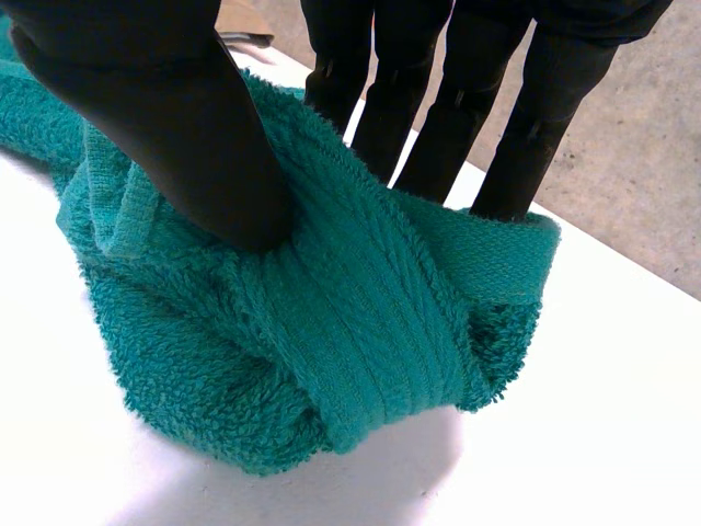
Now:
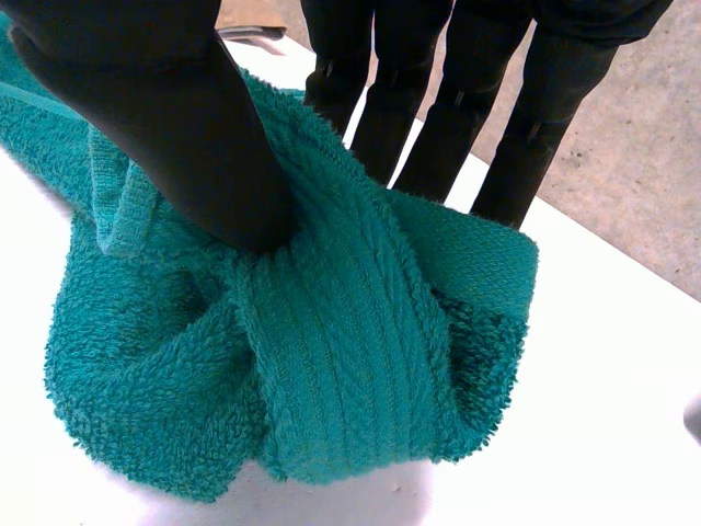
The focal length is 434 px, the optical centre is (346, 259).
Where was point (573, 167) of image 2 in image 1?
[566, 168]
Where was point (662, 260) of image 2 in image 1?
[659, 259]
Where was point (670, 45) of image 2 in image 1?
[658, 45]
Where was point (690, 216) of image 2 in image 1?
[686, 214]
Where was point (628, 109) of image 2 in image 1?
[619, 109]
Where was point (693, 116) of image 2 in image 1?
[684, 114]
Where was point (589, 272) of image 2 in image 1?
[591, 271]
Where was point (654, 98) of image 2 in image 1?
[644, 97]
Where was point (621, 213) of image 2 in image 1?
[617, 213]
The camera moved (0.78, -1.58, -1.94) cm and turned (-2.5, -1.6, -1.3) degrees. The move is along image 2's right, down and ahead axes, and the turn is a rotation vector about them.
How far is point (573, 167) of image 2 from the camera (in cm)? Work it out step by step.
Same point in image 1: (566, 168)
Lens distortion: small
With the camera's turn undone = (566, 168) rotated by (2.5, 1.6, 1.3) degrees = (586, 152)
Shift in y = 152 - 167 = -15 px
Pixels from centre = 152 - 259 = -107 px
Depth = (focal length * move down - pixels from centre * move ahead) / shift = (434 * (-1.58) - (-107) * (-1.94)) / (-15) = (-685.72 - 207.58) / (-15) = -893.3 / (-15) = 59.6 cm
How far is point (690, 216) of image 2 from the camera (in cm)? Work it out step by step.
Same point in image 1: (686, 214)
Lens distortion: small
With the camera's turn undone = (686, 214) rotated by (2.5, 1.6, 1.3) degrees = (709, 202)
Shift in x = 709 - 690 = 19 px
Pixels from centre = 709 - 346 = 363 px
Depth = (focal length * move right - pixels from centre * move ahead) / shift = (434 * 0.78 - 363 * (-1.94)) / 19 = (338.52 - (-704.22)) / 19 = 1042.74 / 19 = 54.9 cm
